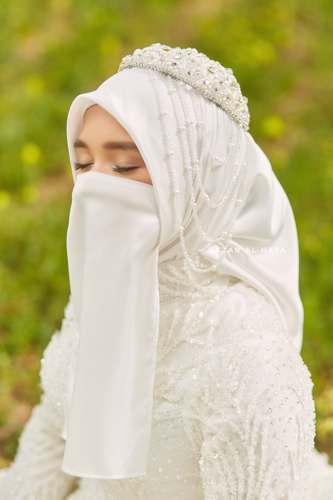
The hanging pearl strand at (173, 179) has a depth from the camera of 91 cm.
Pixel (210, 156) lies at roughly 95 cm from the camera.
Measured from the camera, pixel (203, 272) is 98 cm away.
The distance from the camera to pixel (162, 367) is 95 cm.
Pixel (210, 156) lies at a distance from the hanging pearl strand at (173, 179) of about 7 cm.
The depth of pixel (137, 266) is 89 cm.
The real-world distance between pixel (162, 367) and pixel (203, 272) is approximately 15 cm.
